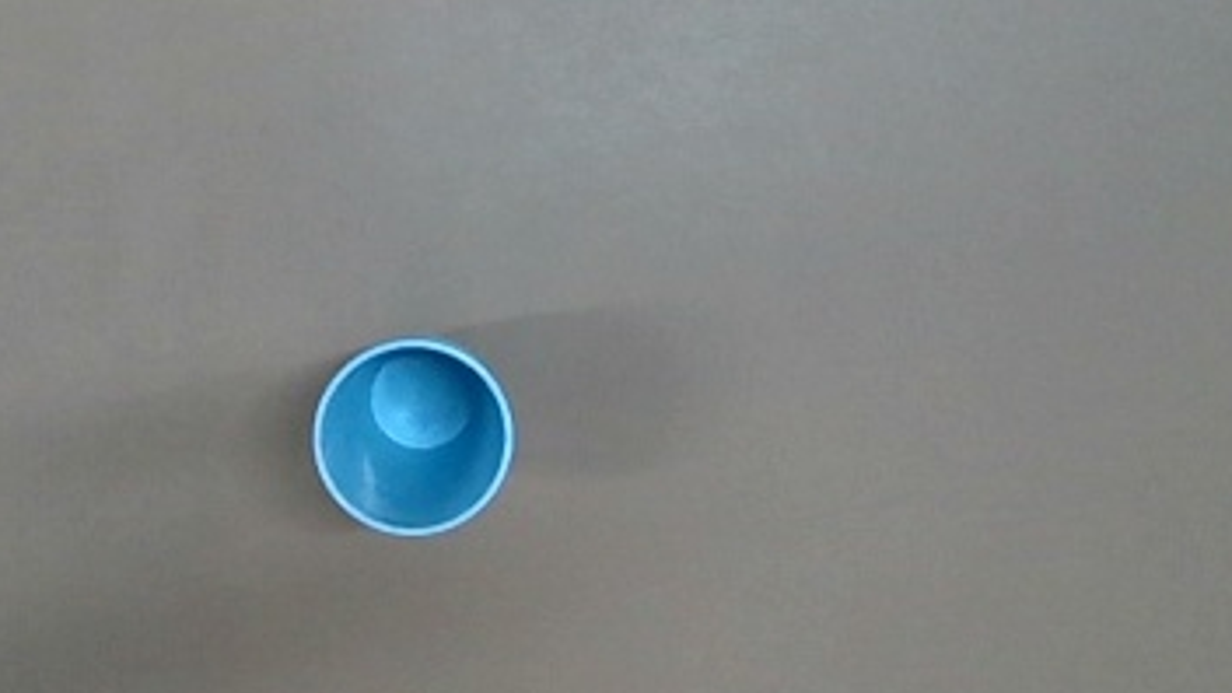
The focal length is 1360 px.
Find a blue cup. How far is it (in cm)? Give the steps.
Location: (411, 425)
Opposite edges: (316, 435), (512, 435)
Apparent span = 512 − 316 = 196 px
Actual span ≈ 8.7 cm
Distance from the camera = focal length × actual span / apparent span = 1360 × 8.7 / 196 = 60.4 cm
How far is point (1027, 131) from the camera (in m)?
0.625
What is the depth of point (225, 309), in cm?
63.3
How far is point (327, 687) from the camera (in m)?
0.644
